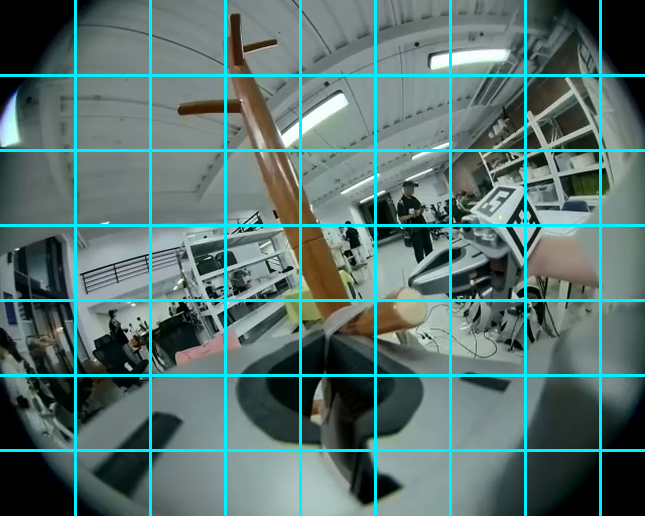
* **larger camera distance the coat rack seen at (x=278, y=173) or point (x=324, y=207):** point (x=324, y=207)
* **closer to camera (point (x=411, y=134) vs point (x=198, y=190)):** point (x=198, y=190)
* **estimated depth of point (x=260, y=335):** 2.37 m
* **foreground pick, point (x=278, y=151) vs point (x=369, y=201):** point (x=278, y=151)
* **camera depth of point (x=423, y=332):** 1.28 m
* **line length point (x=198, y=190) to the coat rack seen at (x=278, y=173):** 2.76 m
